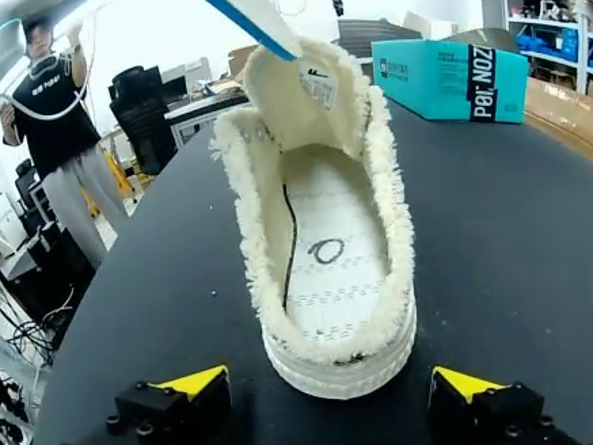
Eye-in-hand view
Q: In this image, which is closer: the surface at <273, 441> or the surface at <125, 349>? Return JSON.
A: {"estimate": "surface at <273, 441>"}
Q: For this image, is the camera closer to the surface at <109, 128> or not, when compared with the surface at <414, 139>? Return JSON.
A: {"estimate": false}
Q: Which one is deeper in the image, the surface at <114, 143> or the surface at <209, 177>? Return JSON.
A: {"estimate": "surface at <114, 143>"}
